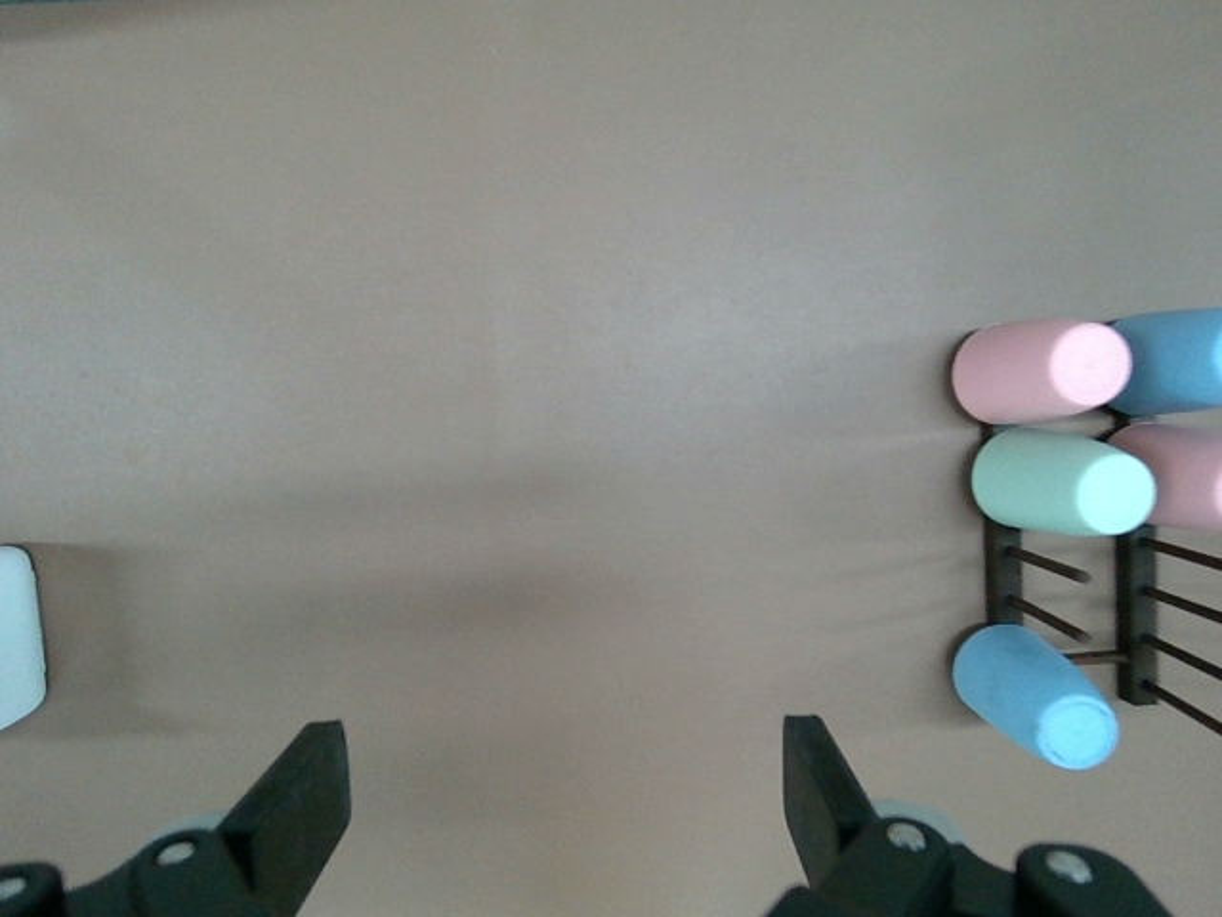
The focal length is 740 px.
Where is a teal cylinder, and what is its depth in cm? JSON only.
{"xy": [1037, 478], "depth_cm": 50.0}
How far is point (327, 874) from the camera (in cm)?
62.5
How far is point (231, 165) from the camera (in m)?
0.573
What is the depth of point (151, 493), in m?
0.596
